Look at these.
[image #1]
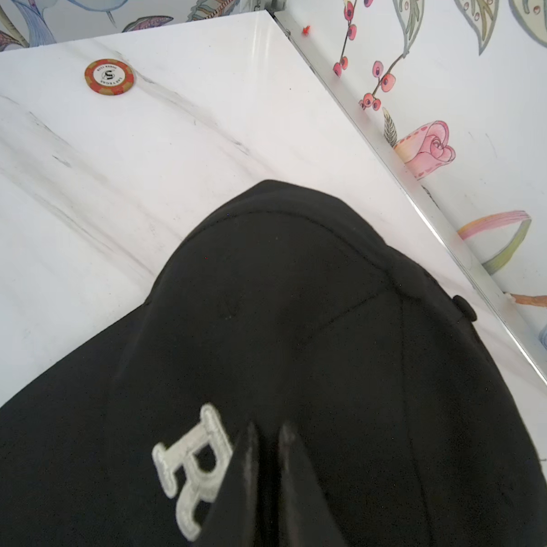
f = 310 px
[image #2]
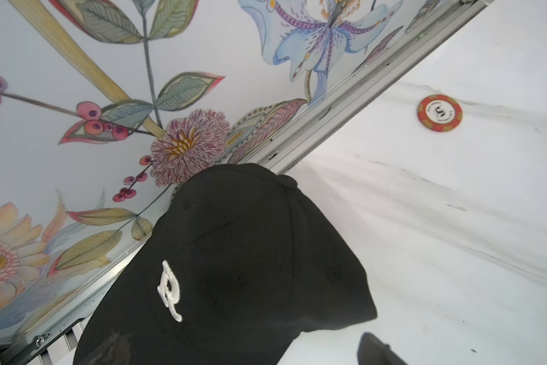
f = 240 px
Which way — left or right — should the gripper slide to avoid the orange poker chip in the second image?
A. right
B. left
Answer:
B.
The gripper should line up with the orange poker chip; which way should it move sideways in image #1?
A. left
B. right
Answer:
A.
